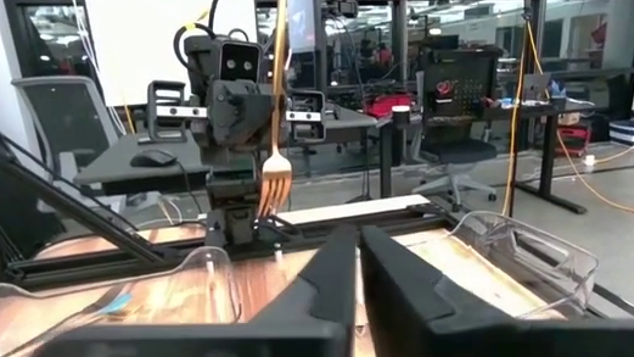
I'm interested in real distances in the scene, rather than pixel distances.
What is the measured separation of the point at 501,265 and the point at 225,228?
1.416 feet

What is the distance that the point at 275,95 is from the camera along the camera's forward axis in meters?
0.341

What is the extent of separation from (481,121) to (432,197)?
96.3cm

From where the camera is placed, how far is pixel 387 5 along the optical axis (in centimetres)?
348.5

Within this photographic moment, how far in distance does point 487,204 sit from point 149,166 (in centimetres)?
278.7

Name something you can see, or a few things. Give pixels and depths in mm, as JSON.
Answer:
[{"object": "gold fork", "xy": [276, 135], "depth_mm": 376}]

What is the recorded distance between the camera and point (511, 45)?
147.25 inches

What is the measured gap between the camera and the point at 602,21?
4.354 m

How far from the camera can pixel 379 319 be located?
0.082 meters

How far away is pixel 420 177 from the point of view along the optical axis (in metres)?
3.528

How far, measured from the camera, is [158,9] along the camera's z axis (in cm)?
288.3

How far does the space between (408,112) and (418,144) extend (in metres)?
0.839

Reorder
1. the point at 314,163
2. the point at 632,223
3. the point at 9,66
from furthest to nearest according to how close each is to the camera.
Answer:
1. the point at 314,163
2. the point at 9,66
3. the point at 632,223

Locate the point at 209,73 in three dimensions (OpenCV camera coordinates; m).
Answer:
(-0.122, -0.120, 0.451)

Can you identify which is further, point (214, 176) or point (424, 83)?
point (424, 83)

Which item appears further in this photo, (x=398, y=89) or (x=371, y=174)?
(x=371, y=174)

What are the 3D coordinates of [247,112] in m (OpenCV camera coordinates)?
(-0.062, -0.059, 0.355)

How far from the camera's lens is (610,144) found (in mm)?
4471
